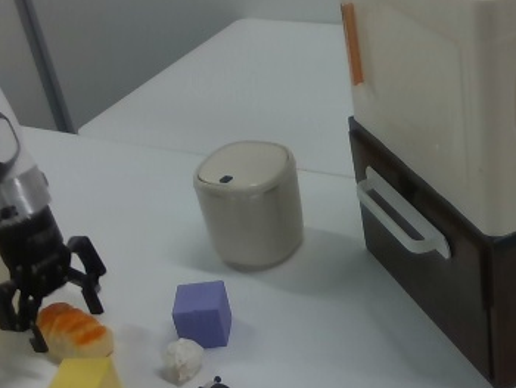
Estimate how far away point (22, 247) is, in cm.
106.3
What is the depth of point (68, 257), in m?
1.131
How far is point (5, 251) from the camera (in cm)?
106.9
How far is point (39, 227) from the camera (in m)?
1.069
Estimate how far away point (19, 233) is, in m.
1.057
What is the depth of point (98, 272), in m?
1.165
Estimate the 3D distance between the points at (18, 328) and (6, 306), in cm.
3.1
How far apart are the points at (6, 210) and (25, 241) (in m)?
0.045
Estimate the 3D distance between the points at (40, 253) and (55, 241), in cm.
2.4
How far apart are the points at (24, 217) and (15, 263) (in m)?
0.057
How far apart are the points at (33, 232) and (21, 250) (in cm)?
2.5
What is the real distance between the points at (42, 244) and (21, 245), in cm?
2.4
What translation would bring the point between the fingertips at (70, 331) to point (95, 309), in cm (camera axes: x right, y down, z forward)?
2.5, -2.6, 2.6
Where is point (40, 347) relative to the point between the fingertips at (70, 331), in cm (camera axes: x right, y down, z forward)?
-2.3, 1.5, -4.3
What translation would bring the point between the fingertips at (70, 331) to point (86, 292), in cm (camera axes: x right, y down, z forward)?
1.5, -4.8, 2.0
